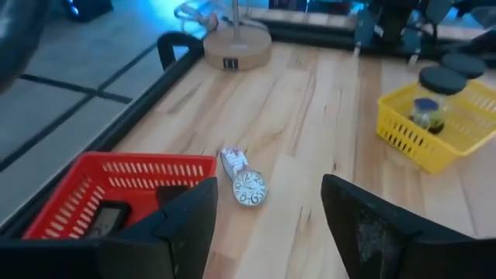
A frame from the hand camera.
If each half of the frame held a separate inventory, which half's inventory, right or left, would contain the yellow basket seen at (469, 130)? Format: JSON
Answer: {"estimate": "right"}
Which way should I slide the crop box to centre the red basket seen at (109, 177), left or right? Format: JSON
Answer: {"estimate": "left"}
